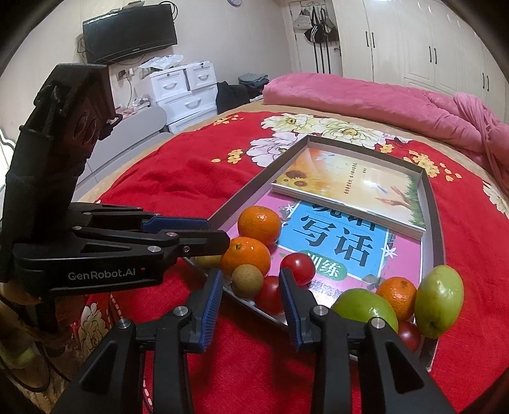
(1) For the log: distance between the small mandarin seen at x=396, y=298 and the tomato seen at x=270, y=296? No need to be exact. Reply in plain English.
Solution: In the real scene, the small mandarin seen at x=396, y=298 and the tomato seen at x=270, y=296 are separated by 4 inches, point to point.
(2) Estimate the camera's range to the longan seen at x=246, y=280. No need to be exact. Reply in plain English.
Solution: The camera is separated from the longan seen at x=246, y=280 by 5 inches.
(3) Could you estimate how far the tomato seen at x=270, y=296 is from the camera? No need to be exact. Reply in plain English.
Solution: The photo places the tomato seen at x=270, y=296 at a depth of 5 inches.
